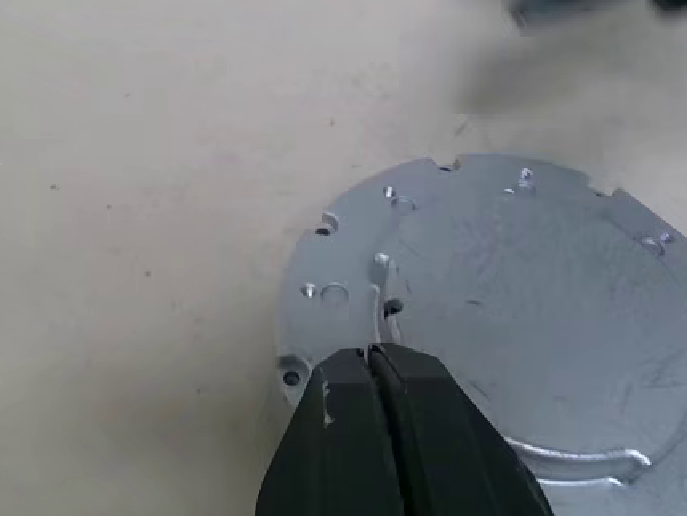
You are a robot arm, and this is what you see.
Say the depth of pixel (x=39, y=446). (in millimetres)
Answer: Roughly 115mm.
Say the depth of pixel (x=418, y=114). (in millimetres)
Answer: Roughly 188mm.
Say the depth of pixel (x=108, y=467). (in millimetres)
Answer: Roughly 115mm.
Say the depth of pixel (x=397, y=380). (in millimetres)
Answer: Roughly 84mm.
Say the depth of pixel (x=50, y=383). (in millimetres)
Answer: Roughly 123mm.
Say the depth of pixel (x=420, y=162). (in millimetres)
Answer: Roughly 140mm.
